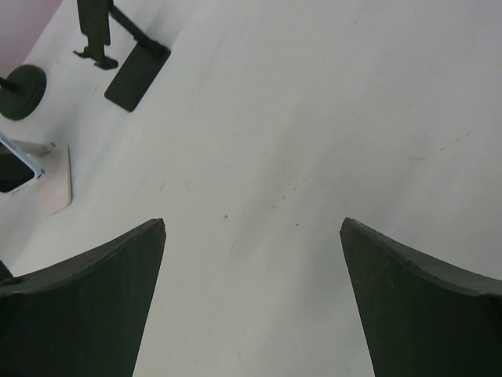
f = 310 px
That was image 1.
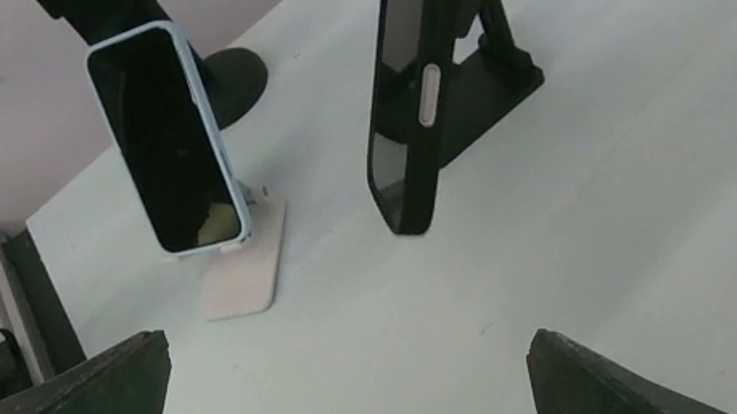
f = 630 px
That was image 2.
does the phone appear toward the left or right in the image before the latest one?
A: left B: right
A
